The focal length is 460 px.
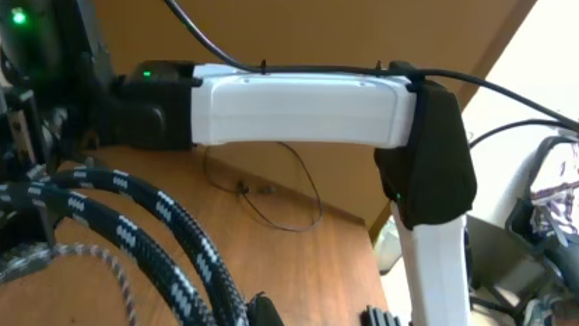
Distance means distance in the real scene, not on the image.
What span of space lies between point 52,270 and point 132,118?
0.344 meters

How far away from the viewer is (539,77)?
2.414 m

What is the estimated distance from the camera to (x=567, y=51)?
92.66 inches

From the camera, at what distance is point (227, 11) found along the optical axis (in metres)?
0.913

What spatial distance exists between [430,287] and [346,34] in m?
0.597

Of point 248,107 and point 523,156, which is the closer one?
point 248,107

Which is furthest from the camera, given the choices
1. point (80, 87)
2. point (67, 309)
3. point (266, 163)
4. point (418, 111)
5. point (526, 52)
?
point (526, 52)

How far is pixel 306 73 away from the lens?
0.381 metres

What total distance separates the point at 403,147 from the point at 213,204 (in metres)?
0.543

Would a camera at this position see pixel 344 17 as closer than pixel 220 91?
No

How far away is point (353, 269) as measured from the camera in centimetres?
89.6

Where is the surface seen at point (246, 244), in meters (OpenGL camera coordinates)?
(-0.078, -0.145, -0.813)

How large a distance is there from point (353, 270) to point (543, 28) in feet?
6.569

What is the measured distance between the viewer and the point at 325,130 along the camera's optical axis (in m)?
0.381

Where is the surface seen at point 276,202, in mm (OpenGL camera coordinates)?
(-31, -86, -997)

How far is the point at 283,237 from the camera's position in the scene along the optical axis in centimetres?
88.4

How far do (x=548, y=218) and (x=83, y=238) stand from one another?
8.545 feet

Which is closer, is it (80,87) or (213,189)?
(80,87)

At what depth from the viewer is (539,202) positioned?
261.2 centimetres

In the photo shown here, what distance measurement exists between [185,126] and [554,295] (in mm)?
2705

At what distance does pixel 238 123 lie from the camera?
367mm

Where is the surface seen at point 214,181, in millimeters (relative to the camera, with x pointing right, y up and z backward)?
(-161, -39, -960)

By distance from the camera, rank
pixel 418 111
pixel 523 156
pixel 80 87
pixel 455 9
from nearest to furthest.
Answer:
1. pixel 80 87
2. pixel 418 111
3. pixel 455 9
4. pixel 523 156
